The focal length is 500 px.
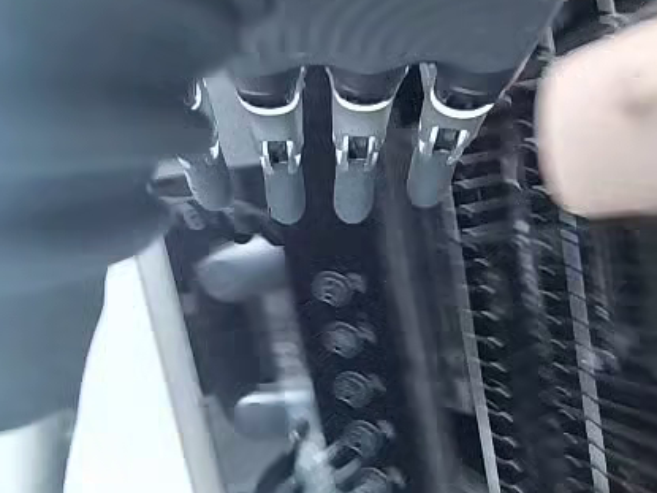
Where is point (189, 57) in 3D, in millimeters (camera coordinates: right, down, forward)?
(-18, -24, 65)

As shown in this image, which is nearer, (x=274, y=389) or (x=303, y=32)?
(x=303, y=32)

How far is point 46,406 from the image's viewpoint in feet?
0.342

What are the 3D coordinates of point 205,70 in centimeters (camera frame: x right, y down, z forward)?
(-1.7, -2.4, 7.0)

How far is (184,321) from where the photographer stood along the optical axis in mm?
200

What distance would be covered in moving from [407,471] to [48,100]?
262 mm

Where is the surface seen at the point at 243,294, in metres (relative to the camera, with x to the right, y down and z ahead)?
(-0.039, 0.022, 0.221)

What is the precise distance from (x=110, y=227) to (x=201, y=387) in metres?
0.135

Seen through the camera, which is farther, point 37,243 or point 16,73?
point 37,243

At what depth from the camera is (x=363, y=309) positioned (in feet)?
0.834

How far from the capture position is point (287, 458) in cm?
22.9

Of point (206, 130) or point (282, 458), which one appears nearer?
point (206, 130)

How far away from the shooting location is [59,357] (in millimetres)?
98

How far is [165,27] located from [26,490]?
0.376 feet

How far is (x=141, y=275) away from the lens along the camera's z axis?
19.2 centimetres

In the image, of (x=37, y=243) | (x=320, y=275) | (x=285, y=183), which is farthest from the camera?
(x=320, y=275)

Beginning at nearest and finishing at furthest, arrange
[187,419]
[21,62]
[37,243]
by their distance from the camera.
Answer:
[21,62], [37,243], [187,419]

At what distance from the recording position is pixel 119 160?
0.069 metres

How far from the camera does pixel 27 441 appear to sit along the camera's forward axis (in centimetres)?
11.0

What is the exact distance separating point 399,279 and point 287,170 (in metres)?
0.126

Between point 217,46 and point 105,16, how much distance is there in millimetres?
17

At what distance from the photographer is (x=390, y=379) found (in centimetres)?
26.0

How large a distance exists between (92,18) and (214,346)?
0.174m
